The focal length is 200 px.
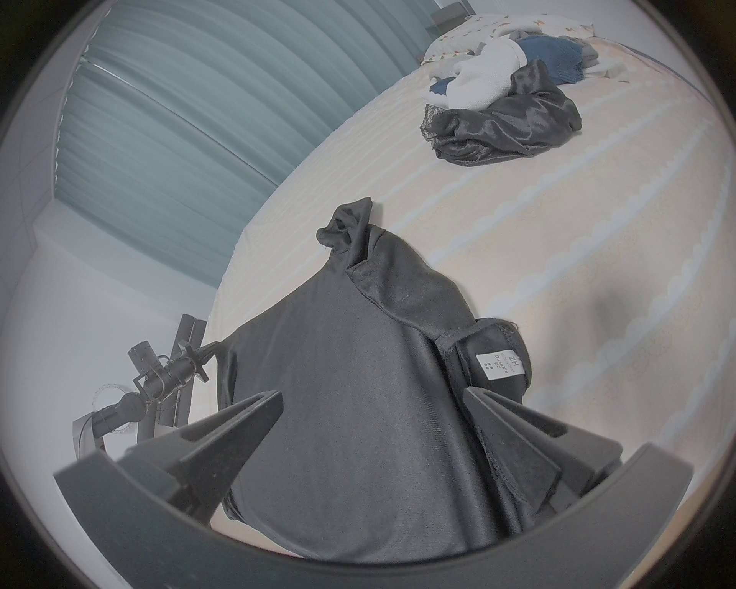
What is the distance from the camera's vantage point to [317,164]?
0.70 meters

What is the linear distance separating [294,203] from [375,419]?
26.71 inches

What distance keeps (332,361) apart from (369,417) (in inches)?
3.14

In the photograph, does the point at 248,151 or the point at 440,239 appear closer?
the point at 440,239

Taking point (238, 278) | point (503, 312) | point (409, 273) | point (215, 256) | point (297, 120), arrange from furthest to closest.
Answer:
point (215, 256), point (297, 120), point (238, 278), point (409, 273), point (503, 312)

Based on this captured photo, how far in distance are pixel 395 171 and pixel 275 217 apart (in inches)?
23.04

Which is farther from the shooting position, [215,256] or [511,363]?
[215,256]

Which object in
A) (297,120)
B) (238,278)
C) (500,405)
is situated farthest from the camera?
(297,120)

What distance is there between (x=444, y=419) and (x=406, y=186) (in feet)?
0.95

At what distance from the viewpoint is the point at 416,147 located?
29.9 cm

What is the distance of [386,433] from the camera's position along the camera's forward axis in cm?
15.0

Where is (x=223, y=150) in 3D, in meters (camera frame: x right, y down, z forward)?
(-1.032, -1.037, 1.032)

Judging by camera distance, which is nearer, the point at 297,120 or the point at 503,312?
the point at 503,312

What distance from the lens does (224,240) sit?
1.68 metres

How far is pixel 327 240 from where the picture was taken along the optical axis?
1.025 feet

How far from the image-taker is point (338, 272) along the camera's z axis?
27.6 cm

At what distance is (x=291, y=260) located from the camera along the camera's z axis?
16.53 inches

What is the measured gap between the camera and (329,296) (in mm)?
271

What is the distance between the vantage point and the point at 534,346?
0.11 m

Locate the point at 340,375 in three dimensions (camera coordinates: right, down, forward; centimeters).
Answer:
(-2.9, 8.8, 20.6)

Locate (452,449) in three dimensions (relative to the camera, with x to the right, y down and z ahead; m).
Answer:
(0.061, 0.111, 0.113)

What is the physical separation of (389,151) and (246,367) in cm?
53.6

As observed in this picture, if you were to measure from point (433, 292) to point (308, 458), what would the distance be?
23.1 cm
